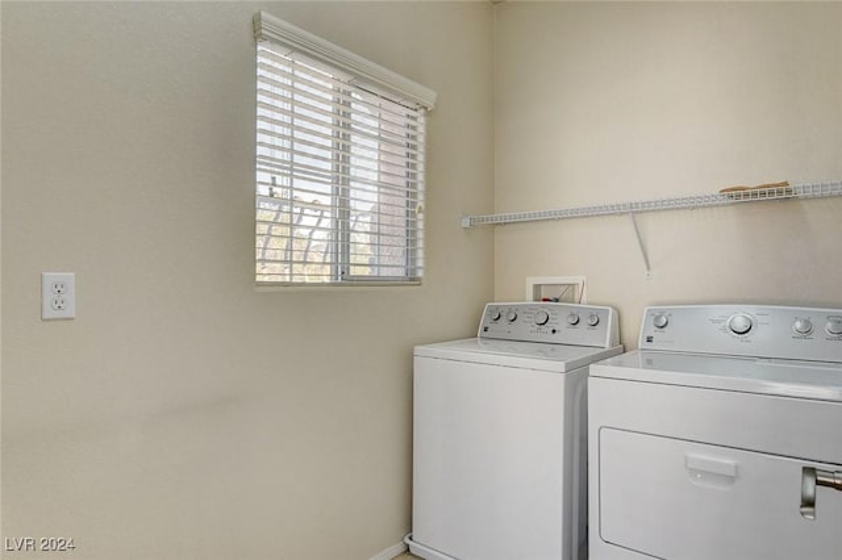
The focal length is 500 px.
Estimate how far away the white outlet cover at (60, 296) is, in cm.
117.6
